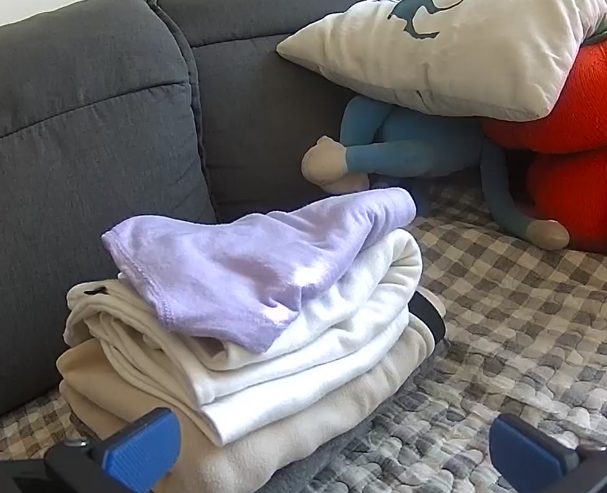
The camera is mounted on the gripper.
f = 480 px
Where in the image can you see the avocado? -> not found
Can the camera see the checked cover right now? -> yes
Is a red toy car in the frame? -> no
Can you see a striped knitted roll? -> no
